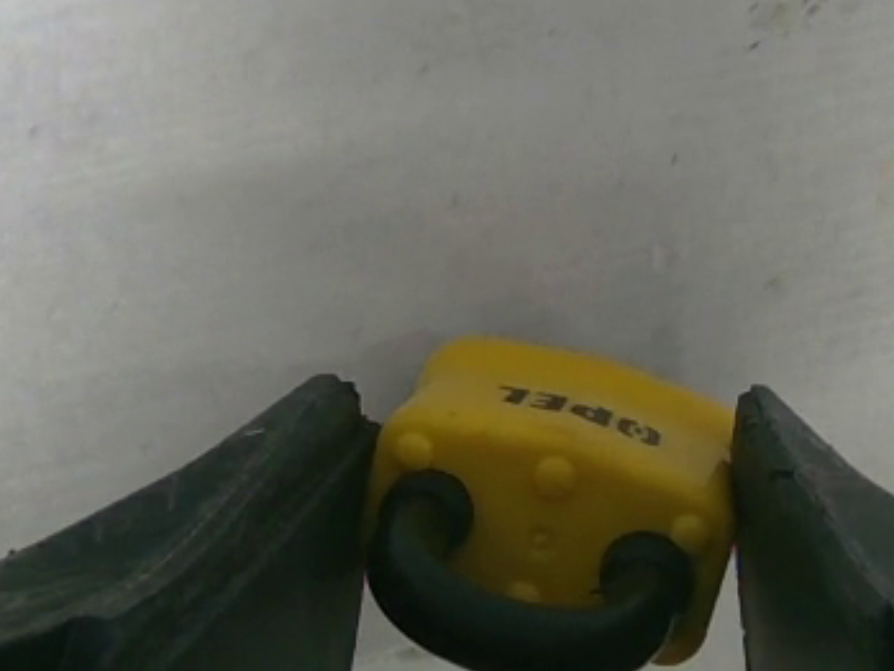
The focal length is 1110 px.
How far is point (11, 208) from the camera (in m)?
0.152
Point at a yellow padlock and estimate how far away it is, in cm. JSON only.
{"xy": [585, 449], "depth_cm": 13.0}
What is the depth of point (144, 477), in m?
0.167
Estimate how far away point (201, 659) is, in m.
0.086
